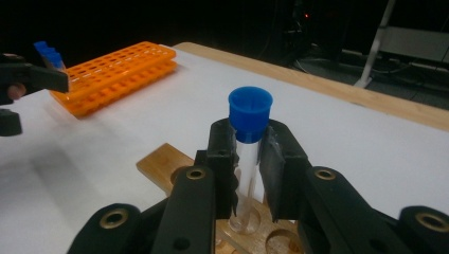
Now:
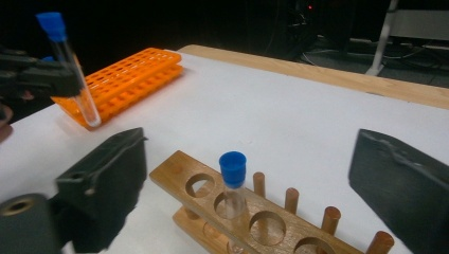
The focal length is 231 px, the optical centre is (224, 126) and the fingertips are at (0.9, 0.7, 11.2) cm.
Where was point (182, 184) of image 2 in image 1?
[167, 175]
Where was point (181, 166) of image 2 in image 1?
[168, 158]
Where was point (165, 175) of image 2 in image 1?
[152, 165]
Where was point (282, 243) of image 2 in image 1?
[256, 233]
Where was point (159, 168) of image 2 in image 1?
[146, 159]
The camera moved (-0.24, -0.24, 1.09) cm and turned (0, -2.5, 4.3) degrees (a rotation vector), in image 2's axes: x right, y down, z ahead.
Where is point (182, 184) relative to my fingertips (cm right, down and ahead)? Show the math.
Same point in image 1: (167, 175)
Lens distortion: small
Without the rotation = (167, 175) rotated by (0, 2.5, -4.3) degrees = (181, 178)
Parallax in y = 178 - 184 = -6 px, too small to triangulate
Estimated depth ~ 17.9 cm
Right of the camera = (x - centre x) * depth / focal length = (182 - 224) * 17.9 / 231 = -3.3 cm
Down from the camera = (y - centre y) * depth / focal length = (184 - 126) * 17.9 / 231 = 4.5 cm
Offset = (right, down, depth) - fingertips = (-3.3, 4.5, 17.9) - (0.9, 0.7, 11.2) = (-4.2, 3.8, 6.7) cm
Between the fingers? no
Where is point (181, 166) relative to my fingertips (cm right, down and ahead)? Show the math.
Same point in image 1: (168, 158)
Lens distortion: small
Without the rotation = (168, 158) rotated by (0, 2.5, -4.3) degrees = (181, 161)
Parallax in y = 161 - 166 = -5 px, too small to triangulate
Estimated depth ~ 19.4 cm
Right of the camera = (x - centre x) * depth / focal length = (181 - 224) * 19.4 / 231 = -3.6 cm
Down from the camera = (y - centre y) * depth / focal length = (166 - 126) * 19.4 / 231 = 3.4 cm
Offset = (right, down, depth) - fingertips = (-3.6, 3.4, 19.4) - (0.9, 0.7, 11.2) = (-4.5, 2.7, 8.2) cm
Between the fingers? no
